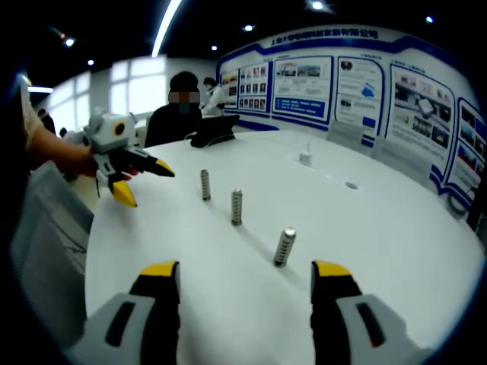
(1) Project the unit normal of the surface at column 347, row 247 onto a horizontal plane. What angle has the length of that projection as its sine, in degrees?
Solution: 0°
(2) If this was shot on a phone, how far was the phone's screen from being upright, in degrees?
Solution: 28°
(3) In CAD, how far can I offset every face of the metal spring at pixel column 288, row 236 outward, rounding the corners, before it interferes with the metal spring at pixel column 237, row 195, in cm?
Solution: 8.0 cm
